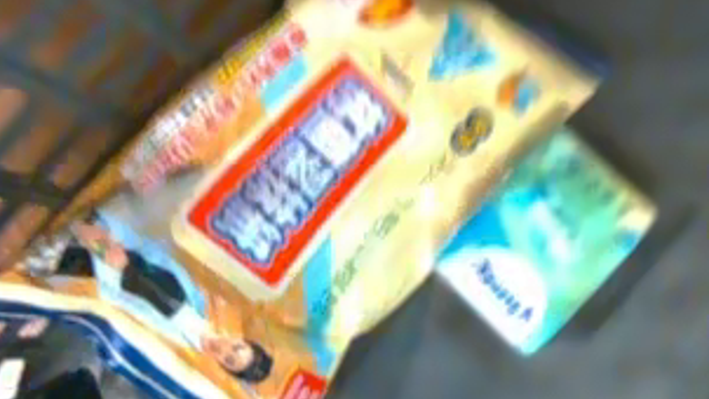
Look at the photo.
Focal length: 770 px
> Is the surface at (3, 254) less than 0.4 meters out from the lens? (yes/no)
yes
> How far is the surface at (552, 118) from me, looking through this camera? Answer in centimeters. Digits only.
30.8
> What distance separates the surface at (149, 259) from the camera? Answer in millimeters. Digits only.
283
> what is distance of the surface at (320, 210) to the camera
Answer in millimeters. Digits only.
303
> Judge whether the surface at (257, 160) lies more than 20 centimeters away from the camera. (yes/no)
yes
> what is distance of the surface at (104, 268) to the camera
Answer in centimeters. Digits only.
28.6
